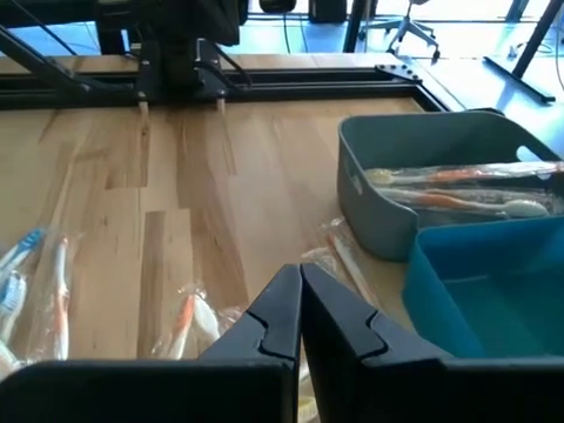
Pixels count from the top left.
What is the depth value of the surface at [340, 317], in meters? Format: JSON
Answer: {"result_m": 0.07}
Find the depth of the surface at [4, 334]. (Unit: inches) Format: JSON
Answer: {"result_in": 10}
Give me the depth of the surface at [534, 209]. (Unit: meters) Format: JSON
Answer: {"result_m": 0.34}
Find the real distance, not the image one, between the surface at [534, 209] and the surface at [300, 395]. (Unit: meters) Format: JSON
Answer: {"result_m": 0.26}
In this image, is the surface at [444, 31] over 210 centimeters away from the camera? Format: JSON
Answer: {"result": true}
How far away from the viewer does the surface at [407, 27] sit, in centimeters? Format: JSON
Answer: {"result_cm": 300}
